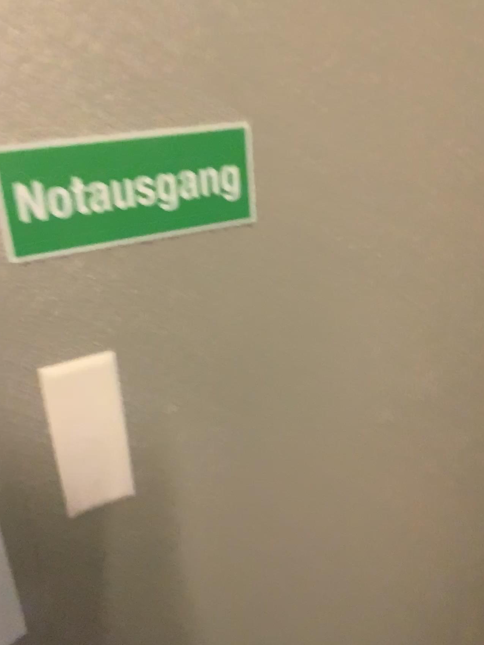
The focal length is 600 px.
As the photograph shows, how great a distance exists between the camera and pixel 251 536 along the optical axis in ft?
3.03

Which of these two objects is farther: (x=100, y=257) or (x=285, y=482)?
(x=285, y=482)

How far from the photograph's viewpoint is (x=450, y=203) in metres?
0.87

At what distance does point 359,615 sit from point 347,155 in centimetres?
79

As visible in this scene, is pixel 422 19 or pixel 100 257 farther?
pixel 422 19

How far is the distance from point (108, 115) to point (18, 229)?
156mm

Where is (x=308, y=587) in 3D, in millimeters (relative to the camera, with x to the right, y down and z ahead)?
(109, 437, 999)

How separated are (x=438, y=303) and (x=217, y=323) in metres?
0.36

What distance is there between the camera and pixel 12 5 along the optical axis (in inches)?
22.5

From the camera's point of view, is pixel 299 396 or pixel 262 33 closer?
pixel 262 33

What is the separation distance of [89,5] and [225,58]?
16 cm

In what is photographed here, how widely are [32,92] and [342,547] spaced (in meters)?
0.82

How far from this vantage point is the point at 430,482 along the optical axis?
40.8 inches

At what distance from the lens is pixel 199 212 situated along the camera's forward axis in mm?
724

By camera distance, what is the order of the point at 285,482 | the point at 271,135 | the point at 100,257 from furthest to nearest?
the point at 285,482
the point at 271,135
the point at 100,257

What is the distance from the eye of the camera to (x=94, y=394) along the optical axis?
0.73 metres

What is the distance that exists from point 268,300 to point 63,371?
0.28 meters

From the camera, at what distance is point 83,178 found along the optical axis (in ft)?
2.12

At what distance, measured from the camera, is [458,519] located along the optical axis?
1077 mm

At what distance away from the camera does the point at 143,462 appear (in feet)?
2.59

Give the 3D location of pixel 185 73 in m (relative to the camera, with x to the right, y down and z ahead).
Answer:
(-0.06, -0.28, 0.67)

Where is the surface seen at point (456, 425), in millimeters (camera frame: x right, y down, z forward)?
(357, 172, 1010)

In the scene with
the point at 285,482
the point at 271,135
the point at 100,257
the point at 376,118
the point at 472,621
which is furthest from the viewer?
the point at 472,621
